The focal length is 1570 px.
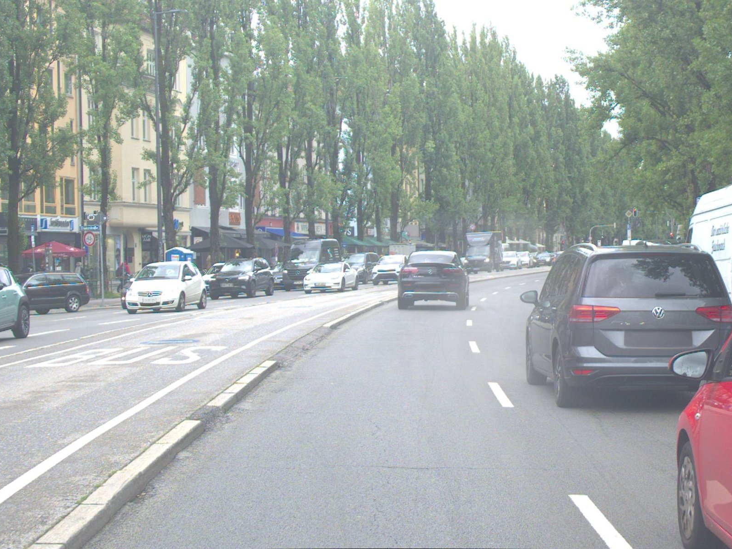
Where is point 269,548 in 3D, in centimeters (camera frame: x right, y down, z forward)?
(-49, 140, 805)

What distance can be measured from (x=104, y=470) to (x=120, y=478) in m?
0.40

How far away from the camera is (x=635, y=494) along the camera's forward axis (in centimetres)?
997

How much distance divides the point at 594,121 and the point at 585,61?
96.6 inches

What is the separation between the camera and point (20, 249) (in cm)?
7771

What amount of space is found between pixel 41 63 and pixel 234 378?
49.0m

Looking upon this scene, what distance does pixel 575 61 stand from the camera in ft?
203

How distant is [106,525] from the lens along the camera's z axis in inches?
330

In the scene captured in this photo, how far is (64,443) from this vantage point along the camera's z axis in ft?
38.2

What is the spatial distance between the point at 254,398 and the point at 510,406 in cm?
270

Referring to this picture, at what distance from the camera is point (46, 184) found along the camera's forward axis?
65.6 metres

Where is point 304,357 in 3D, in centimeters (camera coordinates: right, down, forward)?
(-87, 118, 2229)

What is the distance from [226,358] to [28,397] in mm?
5628

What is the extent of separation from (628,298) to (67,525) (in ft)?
25.5

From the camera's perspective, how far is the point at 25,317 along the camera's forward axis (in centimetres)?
3146

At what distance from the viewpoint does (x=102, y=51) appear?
7236 cm

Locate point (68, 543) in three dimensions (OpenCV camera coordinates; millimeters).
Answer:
(-1431, 1285, 7567)

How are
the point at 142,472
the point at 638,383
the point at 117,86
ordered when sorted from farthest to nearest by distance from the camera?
the point at 117,86
the point at 638,383
the point at 142,472

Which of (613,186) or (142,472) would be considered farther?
(613,186)

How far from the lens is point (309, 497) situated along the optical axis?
9.58m

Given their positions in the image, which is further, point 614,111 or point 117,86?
point 117,86

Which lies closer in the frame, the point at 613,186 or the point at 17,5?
the point at 17,5

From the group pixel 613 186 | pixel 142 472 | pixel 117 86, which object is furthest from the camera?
pixel 117 86
